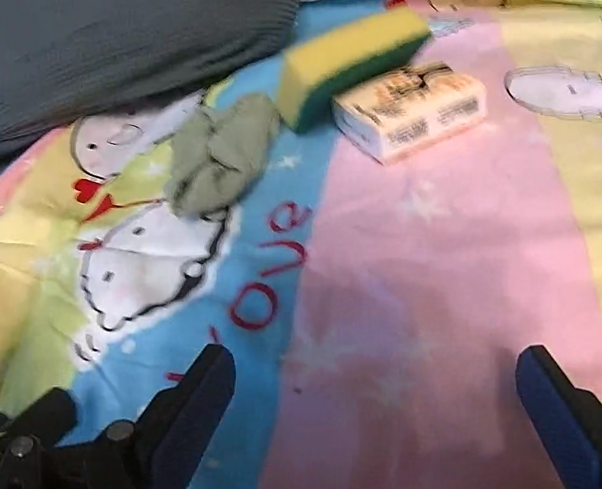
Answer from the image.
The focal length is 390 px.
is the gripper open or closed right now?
it's open, with a wide gap between its two fingers.
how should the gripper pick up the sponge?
grip it gently across its narrow sides, since it's soft and will squash, and take care not to knock the thing right beside it.
depth check: the spot at pixel <258, 445> vs the small printed box near <416, 117>, which is farther
Format: JSON
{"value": "small printed box near <416, 117>"}
Based on this photo, what's the distance between the yellow-and-green sponge near <352, 60> and the spot near <110, 12> (inches)? Format: JSON
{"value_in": 10.4}
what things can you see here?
there's a sponge, a small printed box, a crumpled grey-green cloth and some dark grey fabric, all on a colourful cartoon-print sheet.
